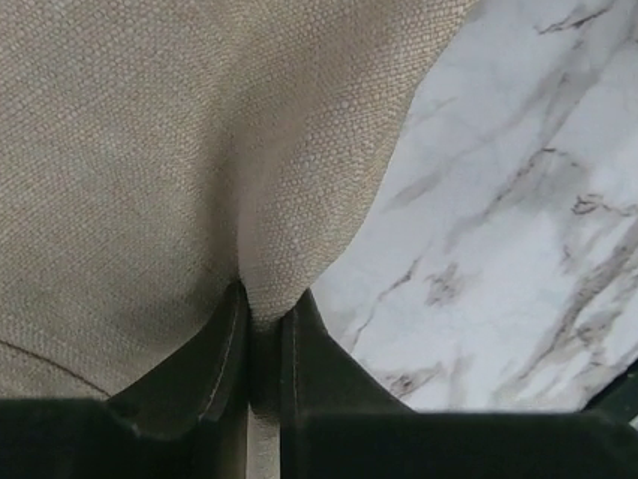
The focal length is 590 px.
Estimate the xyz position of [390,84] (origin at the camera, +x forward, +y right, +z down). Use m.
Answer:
(0.111, 0.013, -0.029)

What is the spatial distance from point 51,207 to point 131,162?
1.8 cm

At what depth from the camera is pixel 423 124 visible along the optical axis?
0.15 m

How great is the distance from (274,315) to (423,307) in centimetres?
8.7

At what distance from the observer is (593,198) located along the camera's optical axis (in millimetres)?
208

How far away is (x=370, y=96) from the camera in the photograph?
0.361 feet

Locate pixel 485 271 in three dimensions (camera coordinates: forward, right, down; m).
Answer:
(0.200, 0.056, 0.011)

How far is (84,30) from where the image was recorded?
0.325 feet

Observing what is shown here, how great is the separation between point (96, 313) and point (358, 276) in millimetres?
75

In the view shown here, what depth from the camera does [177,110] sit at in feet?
0.37

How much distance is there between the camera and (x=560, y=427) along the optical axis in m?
0.03

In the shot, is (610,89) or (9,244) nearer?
(9,244)

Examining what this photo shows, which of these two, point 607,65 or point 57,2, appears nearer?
point 57,2

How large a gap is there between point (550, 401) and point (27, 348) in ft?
0.75

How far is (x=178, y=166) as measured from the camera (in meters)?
0.12

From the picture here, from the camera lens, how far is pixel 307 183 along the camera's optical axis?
11.2 centimetres

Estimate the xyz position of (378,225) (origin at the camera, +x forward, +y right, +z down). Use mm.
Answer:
(166, 16, -4)

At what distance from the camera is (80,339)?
0.429 feet

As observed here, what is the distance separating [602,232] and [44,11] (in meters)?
0.20

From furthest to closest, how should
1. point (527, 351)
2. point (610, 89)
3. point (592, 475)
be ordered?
point (527, 351)
point (610, 89)
point (592, 475)

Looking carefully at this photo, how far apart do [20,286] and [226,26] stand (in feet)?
0.22

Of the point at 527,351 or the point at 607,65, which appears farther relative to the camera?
the point at 527,351

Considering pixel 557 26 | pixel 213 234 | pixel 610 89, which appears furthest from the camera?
pixel 610 89
